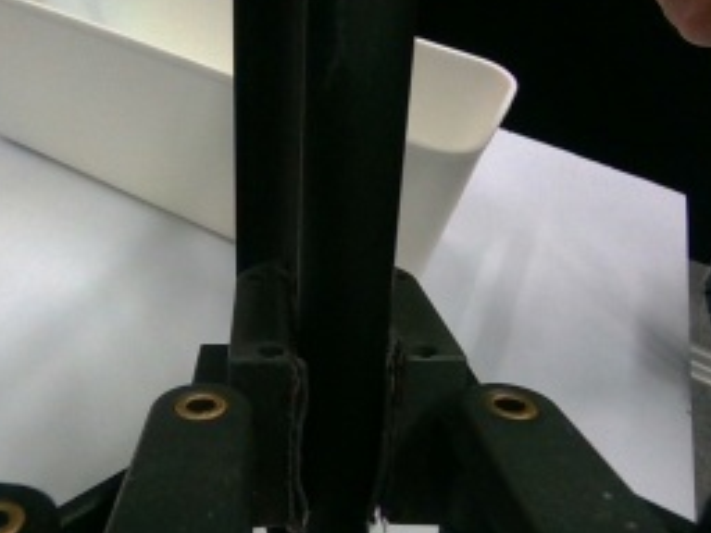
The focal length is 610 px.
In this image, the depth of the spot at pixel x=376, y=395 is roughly 7.9 centimetres.
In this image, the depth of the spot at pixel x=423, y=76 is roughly 33.1 centimetres.
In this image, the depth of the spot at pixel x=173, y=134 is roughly 27.9 centimetres.
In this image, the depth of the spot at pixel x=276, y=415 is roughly 7.6 centimetres.
